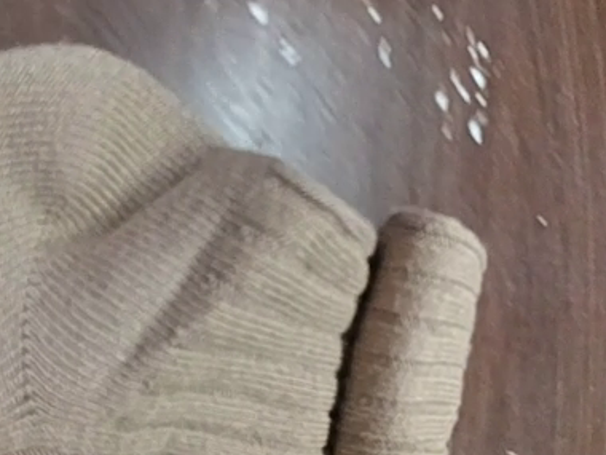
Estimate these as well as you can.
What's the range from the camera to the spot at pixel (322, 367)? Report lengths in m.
0.078 metres

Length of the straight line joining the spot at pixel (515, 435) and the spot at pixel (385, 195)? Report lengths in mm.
76 millimetres

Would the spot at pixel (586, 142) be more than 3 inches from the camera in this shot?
yes

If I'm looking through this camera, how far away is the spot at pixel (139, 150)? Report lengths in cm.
7.1 centimetres

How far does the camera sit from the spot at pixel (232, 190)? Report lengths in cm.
7.2 centimetres

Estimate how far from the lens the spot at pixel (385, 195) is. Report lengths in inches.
4.2 inches

